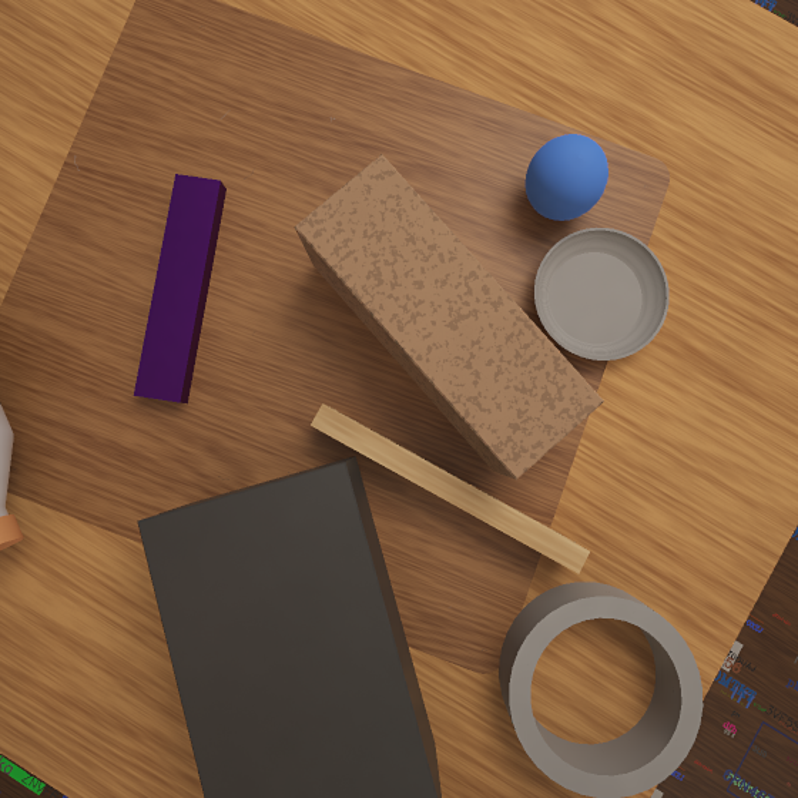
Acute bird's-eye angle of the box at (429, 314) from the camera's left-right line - 49 degrees
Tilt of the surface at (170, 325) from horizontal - 0 degrees
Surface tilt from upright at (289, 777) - 90 degrees
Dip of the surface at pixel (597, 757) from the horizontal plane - 90 degrees
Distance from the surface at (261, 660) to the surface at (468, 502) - 5 in
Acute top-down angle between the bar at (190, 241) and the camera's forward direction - 5 degrees
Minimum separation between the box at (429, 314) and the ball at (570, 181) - 2 in
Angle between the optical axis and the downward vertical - 4 degrees
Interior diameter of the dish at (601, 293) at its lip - 3 in
